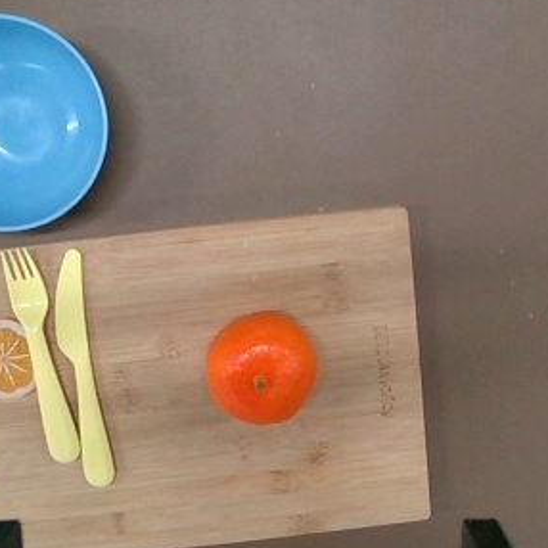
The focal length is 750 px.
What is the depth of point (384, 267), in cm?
52.6
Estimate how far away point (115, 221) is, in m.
0.53
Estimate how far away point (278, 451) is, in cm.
54.3
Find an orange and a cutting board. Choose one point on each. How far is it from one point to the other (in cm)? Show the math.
Orange: pixel (261, 363), depth ≈ 47.4 cm
Cutting board: pixel (205, 478), depth ≈ 54.4 cm
Gap across the image ≈ 10.4 cm
Depth gap = 54.4 - 47.4 = 7.0 cm
Straight-line distance = sqrt(gap across the image^2 + depth gap^2) = sqrt(10.4^2 + 7.0^2) = 12.5 cm
